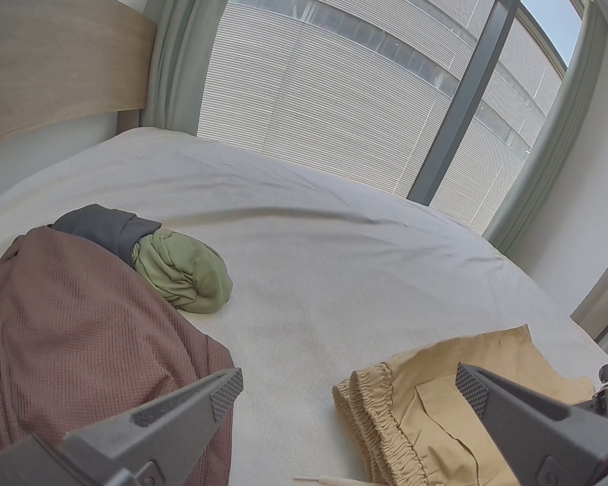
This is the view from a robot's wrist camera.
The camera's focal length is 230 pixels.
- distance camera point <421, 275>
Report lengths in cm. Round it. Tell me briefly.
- Somewhere near 46 cm.
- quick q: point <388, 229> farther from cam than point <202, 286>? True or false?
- True.
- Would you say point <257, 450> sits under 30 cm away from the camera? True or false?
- True.
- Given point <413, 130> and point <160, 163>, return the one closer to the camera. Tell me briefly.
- Point <160, 163> is the nearer one.
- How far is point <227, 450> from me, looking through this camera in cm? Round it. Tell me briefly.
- Somewhere near 14 cm.
